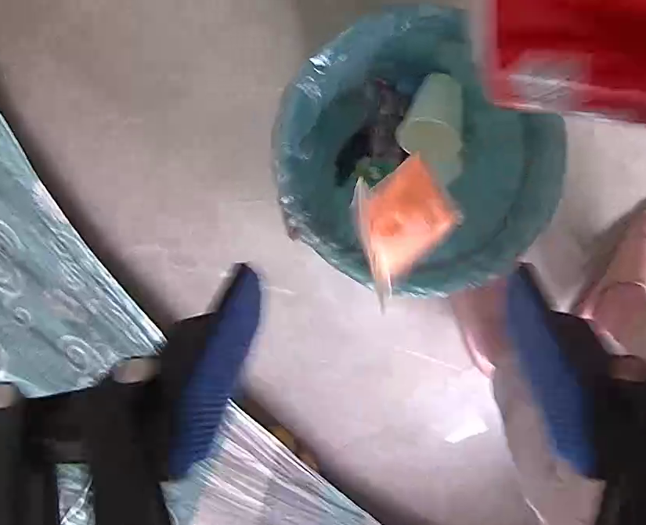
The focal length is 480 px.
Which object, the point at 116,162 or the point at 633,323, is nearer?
the point at 633,323

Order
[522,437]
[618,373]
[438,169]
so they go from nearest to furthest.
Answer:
[618,373] → [522,437] → [438,169]

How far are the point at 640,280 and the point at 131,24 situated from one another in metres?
0.85

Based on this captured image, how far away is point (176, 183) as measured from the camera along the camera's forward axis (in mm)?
661

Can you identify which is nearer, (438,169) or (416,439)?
(438,169)

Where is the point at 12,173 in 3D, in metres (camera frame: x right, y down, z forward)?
(-0.406, -0.090, 0.524)

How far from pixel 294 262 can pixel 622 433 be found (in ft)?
2.07

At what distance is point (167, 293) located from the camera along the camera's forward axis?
70.9 cm

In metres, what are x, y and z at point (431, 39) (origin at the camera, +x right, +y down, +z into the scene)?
(0.097, -0.201, 0.397)

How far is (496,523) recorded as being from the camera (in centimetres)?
85.6

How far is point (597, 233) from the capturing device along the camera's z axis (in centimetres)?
65.9

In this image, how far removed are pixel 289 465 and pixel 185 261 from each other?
12.75 inches

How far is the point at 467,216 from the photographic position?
1.651ft

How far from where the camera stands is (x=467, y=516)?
84.6 centimetres

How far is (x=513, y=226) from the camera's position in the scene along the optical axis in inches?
16.47

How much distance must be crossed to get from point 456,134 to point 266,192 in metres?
0.27

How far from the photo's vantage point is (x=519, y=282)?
106 mm
